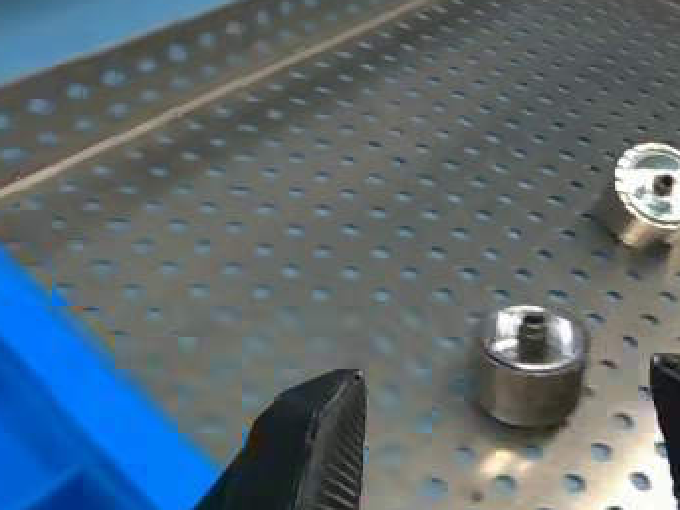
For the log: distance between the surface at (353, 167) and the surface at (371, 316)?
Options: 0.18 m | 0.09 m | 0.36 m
0.09 m
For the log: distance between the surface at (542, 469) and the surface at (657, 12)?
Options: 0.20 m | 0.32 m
0.32 m
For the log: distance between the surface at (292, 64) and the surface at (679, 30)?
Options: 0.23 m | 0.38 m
0.23 m
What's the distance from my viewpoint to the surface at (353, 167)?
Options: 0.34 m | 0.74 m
0.34 m
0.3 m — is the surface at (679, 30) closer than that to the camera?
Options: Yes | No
No
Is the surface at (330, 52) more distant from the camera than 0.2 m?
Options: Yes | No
Yes
